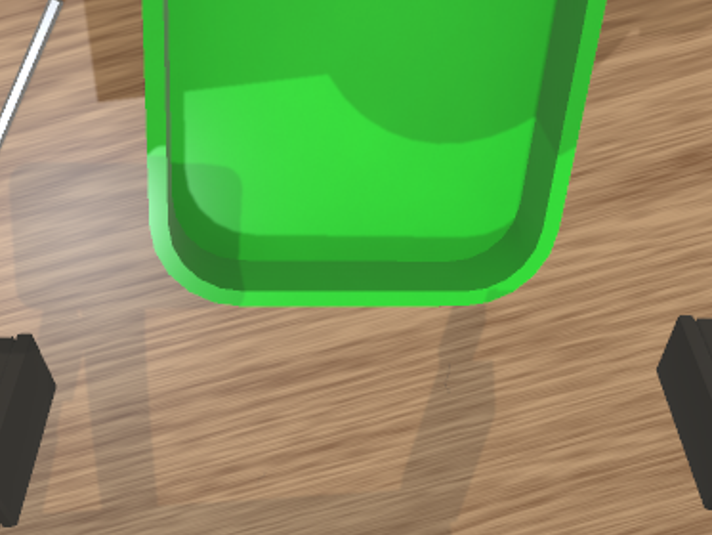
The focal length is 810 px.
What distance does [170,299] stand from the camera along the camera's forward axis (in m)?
0.21

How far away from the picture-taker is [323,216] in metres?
0.20

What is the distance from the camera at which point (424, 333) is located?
8.99 inches

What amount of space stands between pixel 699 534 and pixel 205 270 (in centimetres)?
20.1

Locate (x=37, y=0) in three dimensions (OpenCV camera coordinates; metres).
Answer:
(-0.070, -0.058, 0.174)

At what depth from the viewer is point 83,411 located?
0.732 ft

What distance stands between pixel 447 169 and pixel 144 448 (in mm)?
117

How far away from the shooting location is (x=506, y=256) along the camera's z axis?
0.21 meters

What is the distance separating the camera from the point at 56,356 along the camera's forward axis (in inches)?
8.43

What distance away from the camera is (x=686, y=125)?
21.1cm

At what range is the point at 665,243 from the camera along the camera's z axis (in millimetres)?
227

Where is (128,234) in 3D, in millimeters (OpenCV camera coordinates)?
(-57, -8, 201)
